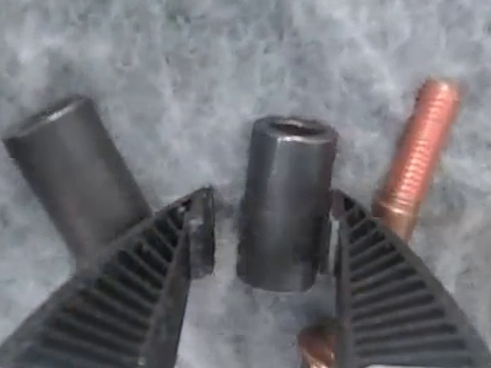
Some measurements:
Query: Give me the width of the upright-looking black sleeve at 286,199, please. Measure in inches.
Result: The upright-looking black sleeve at 286,199 has a width of 0.8 inches.
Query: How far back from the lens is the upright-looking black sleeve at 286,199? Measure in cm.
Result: The camera is separated from the upright-looking black sleeve at 286,199 by 12.1 centimeters.
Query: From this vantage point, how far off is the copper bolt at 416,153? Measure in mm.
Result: The range from the camera to the copper bolt at 416,153 is 128 millimeters.
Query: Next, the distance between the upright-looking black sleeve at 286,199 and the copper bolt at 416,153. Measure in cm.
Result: Taking depth into account, the upright-looking black sleeve at 286,199 and the copper bolt at 416,153 are 3.2 centimeters apart.
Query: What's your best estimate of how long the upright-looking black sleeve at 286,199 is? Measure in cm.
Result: At full length, the upright-looking black sleeve at 286,199 measures close to 3.9 centimeters.
